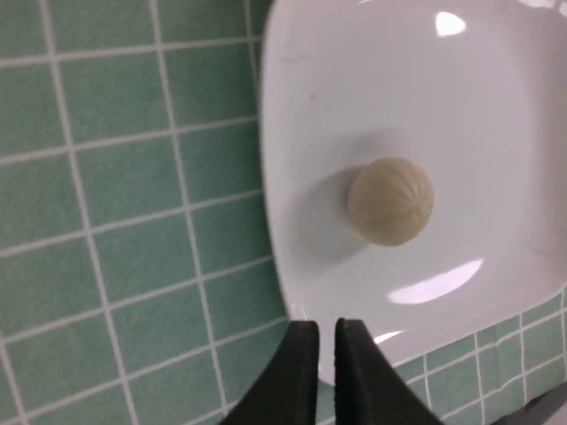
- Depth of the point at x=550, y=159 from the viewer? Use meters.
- 0.381 meters from the camera.
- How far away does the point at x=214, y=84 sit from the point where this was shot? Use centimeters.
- It's 27.6 centimeters away.
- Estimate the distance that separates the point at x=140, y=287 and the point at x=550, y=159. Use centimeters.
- Close to 29.7 centimeters.
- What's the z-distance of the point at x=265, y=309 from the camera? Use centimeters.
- That's 31.0 centimeters.
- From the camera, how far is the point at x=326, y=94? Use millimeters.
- Somewhere near 298 millimeters.
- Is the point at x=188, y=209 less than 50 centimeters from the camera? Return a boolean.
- true
